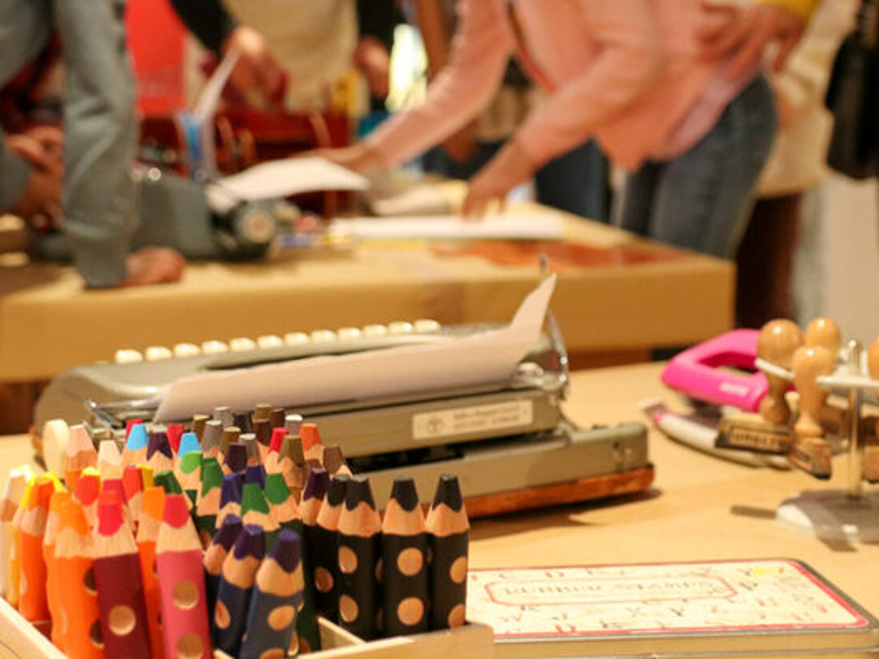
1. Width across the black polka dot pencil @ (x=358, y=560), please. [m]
Side to side, the width of the black polka dot pencil @ (x=358, y=560) is about 0.014 metres.
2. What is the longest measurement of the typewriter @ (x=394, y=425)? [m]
The length of the typewriter @ (x=394, y=425) is about 0.327 metres.
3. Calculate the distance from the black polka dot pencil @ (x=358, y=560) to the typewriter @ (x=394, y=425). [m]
The distance of the black polka dot pencil @ (x=358, y=560) from the typewriter @ (x=394, y=425) is about 0.310 metres.
